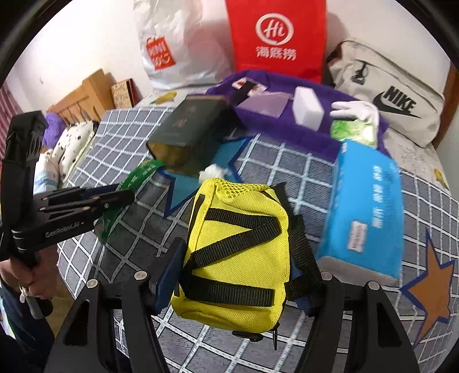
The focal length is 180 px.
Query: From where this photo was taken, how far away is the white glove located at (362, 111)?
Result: About 23.3 centimeters
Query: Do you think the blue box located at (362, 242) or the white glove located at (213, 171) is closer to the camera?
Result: The blue box
